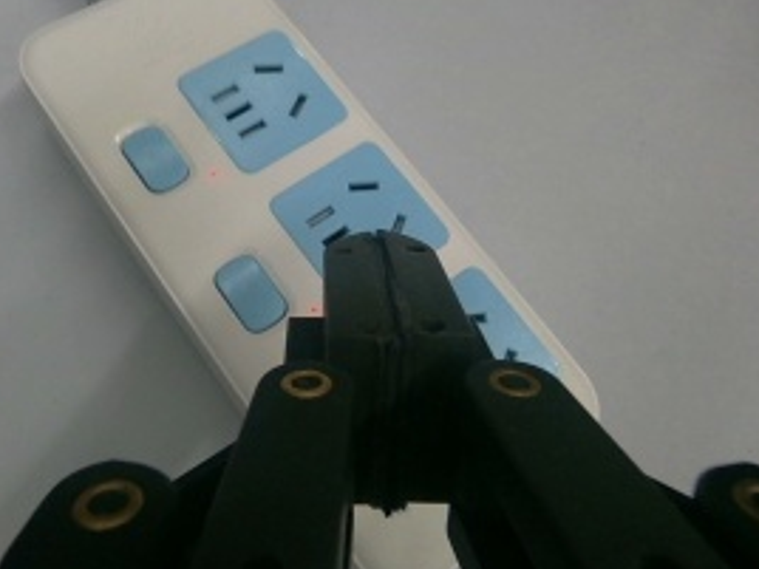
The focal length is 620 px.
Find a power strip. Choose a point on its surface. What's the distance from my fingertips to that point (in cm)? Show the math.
Where the fingertips would meet: at (369, 284), depth ≈ 11.4 cm
Power strip: at (236, 157), depth ≈ 15.7 cm
Forward = object depth - fingertip depth = 15.7 - 11.4 = 4.3 cm
Right of the fingertips ≈ -3.0 cm
Down from the fingertips ≈ -3.0 cm
Total distance = √(forward² + right² + down²) = √(4.3² + (-3.0)² + (-3.0)²) = 6.0 cm
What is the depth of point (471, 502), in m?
0.068
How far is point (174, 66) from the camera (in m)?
0.164
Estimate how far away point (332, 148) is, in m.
0.161
